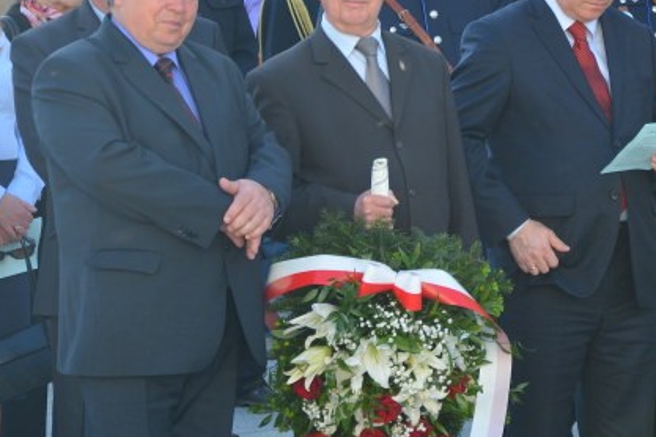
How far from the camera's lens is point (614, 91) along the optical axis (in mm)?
8455

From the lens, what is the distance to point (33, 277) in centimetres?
912

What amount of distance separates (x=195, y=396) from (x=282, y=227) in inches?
24.2

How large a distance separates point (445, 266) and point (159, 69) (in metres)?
0.88

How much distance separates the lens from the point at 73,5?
9.92 meters

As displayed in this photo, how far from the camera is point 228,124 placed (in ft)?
25.0

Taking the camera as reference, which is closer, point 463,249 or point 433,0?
point 463,249

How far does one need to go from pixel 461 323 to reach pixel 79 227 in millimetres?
979

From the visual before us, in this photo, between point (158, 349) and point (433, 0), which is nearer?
point (158, 349)

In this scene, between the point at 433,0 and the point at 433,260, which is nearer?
the point at 433,260

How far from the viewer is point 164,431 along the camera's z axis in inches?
293

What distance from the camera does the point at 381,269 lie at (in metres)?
7.37

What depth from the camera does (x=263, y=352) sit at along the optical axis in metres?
7.55

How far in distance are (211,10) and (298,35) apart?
831 millimetres

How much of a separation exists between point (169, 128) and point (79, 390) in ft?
3.72

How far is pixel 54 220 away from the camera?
820 centimetres

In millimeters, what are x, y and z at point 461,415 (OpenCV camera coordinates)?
(336, 496, 7556)

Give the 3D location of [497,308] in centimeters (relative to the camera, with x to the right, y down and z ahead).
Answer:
(43, 23, 755)

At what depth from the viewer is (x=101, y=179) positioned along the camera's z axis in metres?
7.26

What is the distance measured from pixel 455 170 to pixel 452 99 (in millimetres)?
194

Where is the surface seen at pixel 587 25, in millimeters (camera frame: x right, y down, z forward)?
(739, -549, 8567)
